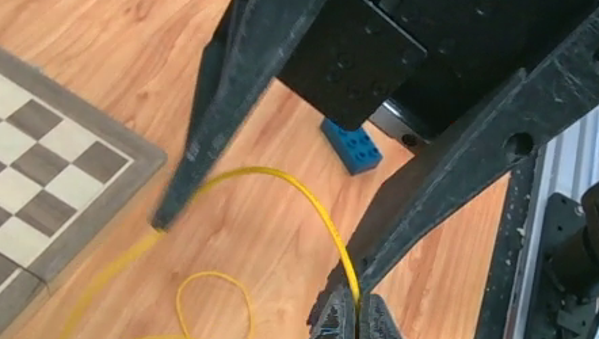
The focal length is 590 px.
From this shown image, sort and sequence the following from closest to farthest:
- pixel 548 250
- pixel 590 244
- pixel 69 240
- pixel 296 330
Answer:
pixel 69 240, pixel 296 330, pixel 590 244, pixel 548 250

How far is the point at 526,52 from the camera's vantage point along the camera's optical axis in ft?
0.551

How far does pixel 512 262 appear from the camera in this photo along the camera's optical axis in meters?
0.578

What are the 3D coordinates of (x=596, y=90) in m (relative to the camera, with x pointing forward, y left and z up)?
(0.152, -0.079, 0.021)

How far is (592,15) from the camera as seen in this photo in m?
0.146

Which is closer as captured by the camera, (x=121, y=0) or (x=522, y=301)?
(x=522, y=301)

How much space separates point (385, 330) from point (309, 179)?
0.453 metres

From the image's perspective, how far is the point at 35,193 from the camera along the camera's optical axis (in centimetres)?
45.7

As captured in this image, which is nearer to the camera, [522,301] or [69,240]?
[69,240]

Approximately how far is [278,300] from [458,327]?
0.170 m

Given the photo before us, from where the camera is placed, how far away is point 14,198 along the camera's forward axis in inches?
17.72

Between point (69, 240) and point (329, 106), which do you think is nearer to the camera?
point (329, 106)

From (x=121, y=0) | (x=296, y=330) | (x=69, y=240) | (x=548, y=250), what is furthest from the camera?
(x=121, y=0)

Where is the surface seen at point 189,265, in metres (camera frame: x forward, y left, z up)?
(0.482, 0.088, -0.078)

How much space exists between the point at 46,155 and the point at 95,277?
102mm

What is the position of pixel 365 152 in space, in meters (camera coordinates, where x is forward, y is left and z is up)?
(0.576, -0.065, 0.016)

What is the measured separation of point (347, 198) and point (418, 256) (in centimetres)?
8.7

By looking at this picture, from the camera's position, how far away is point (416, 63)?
183 mm

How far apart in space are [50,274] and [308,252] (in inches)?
8.04

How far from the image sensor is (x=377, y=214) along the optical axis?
18.1cm

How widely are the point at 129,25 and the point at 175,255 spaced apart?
0.825 ft

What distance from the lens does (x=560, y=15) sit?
159mm

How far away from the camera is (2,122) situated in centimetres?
48.4
